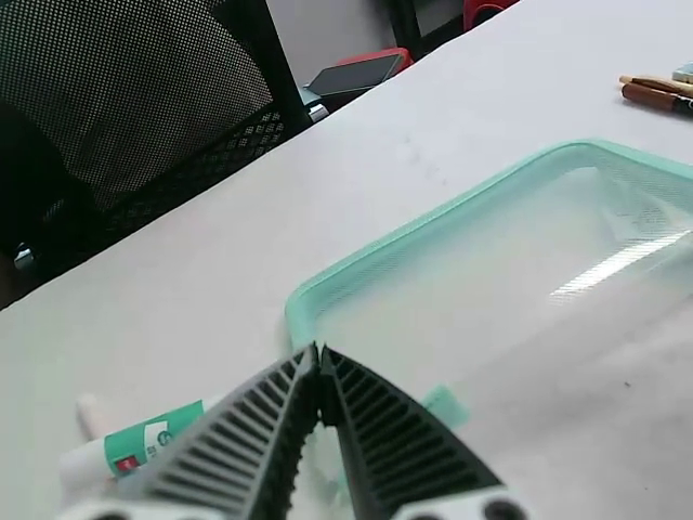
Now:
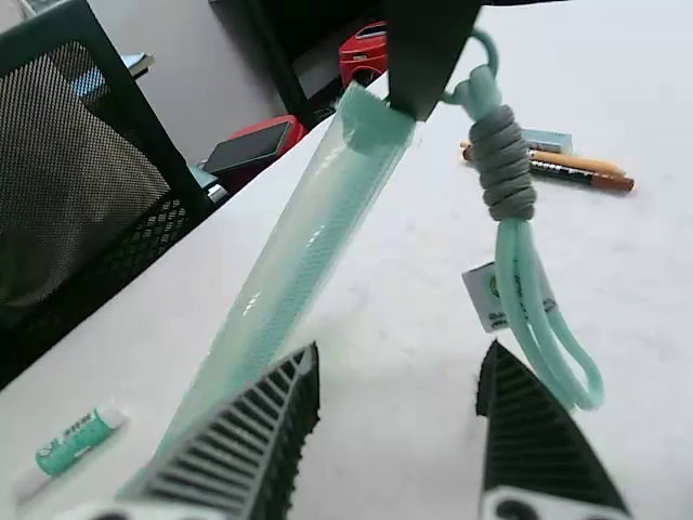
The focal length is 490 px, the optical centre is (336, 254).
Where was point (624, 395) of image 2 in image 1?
out of view
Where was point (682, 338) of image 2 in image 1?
out of view
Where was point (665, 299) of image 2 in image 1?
out of view
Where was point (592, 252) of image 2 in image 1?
out of view
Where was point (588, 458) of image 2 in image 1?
on the gripper
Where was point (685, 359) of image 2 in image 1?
out of view
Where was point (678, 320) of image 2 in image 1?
out of view
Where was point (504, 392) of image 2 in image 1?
on the gripper
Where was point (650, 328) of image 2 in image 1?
out of view
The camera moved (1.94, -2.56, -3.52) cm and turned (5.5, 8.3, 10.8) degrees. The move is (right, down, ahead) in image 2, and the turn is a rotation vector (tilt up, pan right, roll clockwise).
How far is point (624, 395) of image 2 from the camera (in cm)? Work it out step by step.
Same point in image 1: out of view, so can't triangulate
Depth by eye ≈ 23.0 cm
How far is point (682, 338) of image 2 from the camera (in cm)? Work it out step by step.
Same point in image 1: out of view, so can't triangulate
Depth by eye ≈ 23.9 cm
